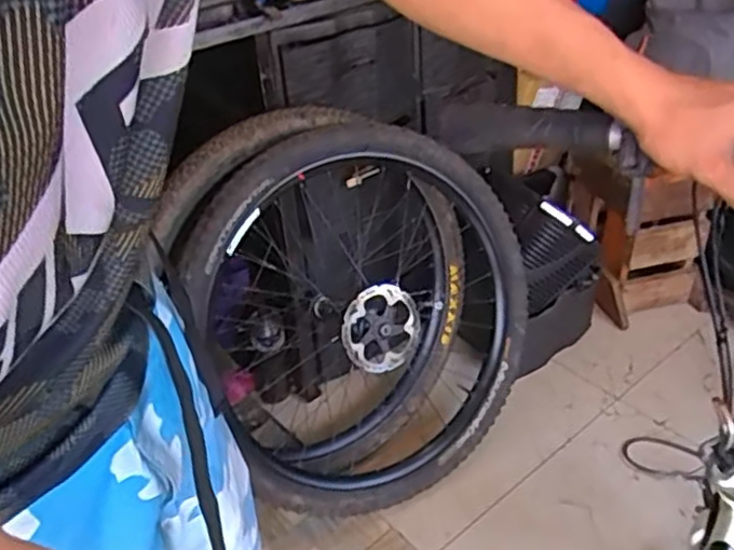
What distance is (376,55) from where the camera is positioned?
1.34 m

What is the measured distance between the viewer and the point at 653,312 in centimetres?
179.5

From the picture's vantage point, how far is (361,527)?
1358 mm

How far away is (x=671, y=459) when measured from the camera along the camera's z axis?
56.35 inches

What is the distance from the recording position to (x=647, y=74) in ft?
1.58

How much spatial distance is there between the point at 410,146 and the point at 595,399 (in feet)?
2.38

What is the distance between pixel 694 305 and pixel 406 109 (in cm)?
89.9

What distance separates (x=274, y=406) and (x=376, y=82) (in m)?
0.70

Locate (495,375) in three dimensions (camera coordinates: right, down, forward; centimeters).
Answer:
(25.7, 20.1, 143.5)

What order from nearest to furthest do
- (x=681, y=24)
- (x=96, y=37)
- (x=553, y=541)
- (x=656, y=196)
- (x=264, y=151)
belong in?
(x=96, y=37) → (x=264, y=151) → (x=553, y=541) → (x=681, y=24) → (x=656, y=196)

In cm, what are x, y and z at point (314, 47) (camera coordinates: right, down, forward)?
(-9.3, -40.2, 127.3)

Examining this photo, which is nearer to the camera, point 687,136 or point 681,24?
point 687,136

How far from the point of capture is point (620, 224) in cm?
171.6

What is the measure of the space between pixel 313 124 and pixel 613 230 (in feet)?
2.82

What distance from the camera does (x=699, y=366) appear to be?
1673 millimetres

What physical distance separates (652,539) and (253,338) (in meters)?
0.85

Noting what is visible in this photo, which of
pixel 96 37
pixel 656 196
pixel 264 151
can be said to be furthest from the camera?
pixel 656 196

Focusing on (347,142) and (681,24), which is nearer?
(347,142)

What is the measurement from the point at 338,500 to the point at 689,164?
3.269ft

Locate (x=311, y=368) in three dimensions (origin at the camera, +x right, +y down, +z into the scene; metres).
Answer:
(-0.127, 0.213, 1.639)

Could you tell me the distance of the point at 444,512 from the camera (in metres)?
1.40

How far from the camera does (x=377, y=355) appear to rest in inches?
50.42

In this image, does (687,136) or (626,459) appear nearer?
(687,136)
